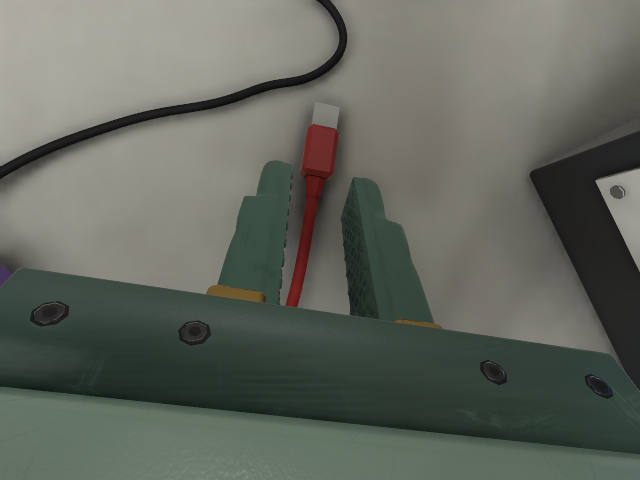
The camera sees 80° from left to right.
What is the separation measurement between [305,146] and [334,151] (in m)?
0.01

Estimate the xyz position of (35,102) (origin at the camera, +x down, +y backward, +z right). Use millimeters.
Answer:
(-61, -169, -126)

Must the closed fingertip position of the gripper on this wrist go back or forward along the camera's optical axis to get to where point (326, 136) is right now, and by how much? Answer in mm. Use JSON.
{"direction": "forward", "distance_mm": 23}

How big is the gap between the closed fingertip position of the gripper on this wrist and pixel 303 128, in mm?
50

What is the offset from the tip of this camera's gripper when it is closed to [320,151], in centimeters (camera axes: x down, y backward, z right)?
(-2.1, -2.1, 0.1)

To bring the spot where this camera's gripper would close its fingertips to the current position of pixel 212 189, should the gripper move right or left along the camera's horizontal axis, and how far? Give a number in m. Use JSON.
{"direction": "left", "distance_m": 0.049}

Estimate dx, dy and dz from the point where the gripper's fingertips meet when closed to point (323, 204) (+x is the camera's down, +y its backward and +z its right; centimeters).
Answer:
(0.2, -3.3, 0.3)

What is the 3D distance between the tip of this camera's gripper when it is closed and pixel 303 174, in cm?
2.8

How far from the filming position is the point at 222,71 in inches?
7.17

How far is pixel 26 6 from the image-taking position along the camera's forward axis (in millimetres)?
172

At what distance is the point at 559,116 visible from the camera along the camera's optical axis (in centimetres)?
20.7

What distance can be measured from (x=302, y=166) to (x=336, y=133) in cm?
2.2

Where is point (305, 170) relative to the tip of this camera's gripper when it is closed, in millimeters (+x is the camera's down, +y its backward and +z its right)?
(-12, -20, -6)

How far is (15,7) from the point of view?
171 millimetres

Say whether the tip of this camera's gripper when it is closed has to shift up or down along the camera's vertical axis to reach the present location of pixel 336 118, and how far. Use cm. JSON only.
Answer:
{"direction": "up", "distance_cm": 3.8}

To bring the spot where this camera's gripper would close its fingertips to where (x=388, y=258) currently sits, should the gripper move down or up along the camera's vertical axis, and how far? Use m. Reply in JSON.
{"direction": "down", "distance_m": 0.024}

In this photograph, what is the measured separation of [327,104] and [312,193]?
4.3cm

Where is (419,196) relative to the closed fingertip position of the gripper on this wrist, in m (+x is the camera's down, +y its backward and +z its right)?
(-0.003, -0.040, 0.051)

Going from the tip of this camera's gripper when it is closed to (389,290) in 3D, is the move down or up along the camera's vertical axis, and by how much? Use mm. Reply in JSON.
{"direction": "down", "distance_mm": 32}

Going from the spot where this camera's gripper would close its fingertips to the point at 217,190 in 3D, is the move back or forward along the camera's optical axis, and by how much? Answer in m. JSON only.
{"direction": "forward", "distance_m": 0.026}
